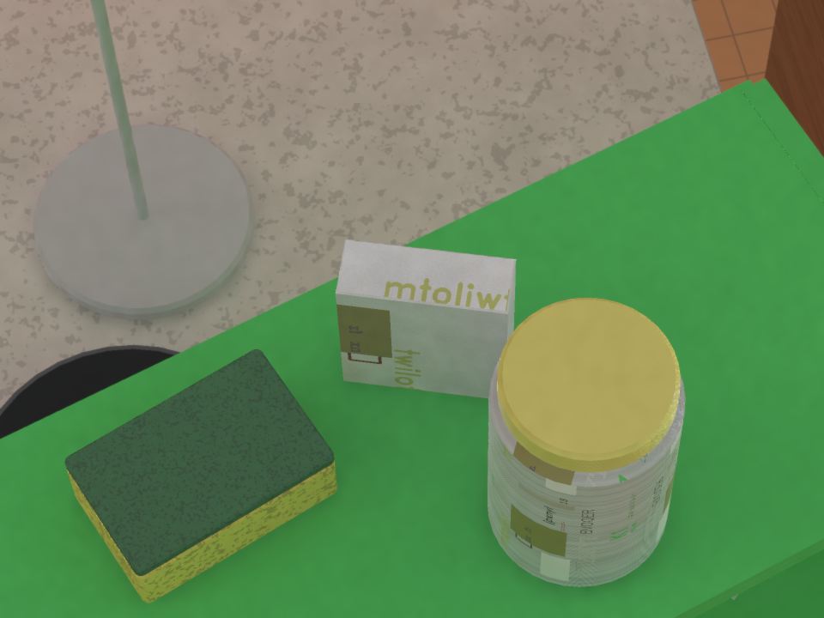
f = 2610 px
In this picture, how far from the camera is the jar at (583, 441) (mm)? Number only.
1034
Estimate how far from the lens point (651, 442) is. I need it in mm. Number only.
1037
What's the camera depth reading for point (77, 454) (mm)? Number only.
1138
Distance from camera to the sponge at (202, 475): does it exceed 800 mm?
yep
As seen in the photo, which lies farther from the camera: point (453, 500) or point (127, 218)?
point (127, 218)
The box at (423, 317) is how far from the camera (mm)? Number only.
1128
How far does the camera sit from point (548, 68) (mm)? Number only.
1871
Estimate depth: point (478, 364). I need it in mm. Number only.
1159
